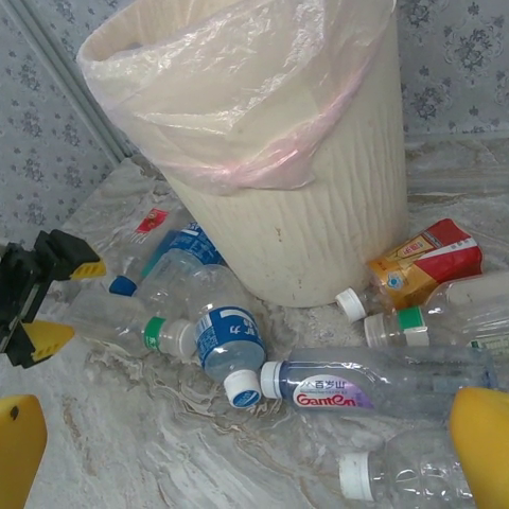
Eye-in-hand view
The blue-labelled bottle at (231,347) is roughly 6 centimeters across.
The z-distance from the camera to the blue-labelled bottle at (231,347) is 38 centimeters.
